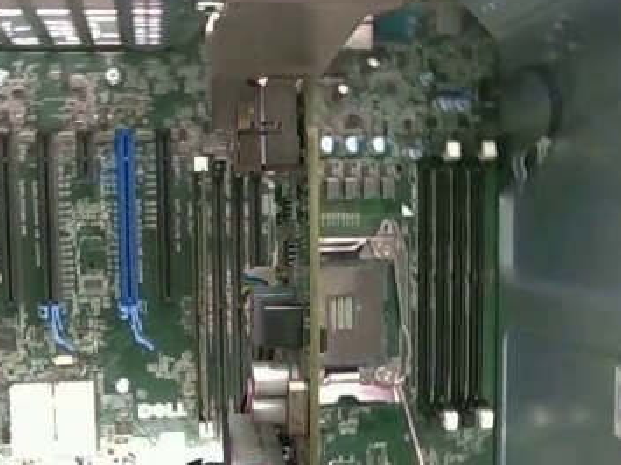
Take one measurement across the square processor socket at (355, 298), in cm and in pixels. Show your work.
Actual size ≈ 6.2 cm
Edges: (355, 256), (355, 367)
Size in pixels = 367 - 256 = 111 px
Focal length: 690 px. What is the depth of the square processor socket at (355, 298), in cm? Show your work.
Depth = focal length × actual size / size in pixels = 690 × 6.2 / 111 = 38.5 cm
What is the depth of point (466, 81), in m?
0.38
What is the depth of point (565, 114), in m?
0.32
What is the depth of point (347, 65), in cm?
37.3
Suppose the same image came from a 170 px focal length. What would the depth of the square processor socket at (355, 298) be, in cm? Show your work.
Depth = focal length × actual size / size in pixels = 170 × 6.2 / 111 = 9.5 cm
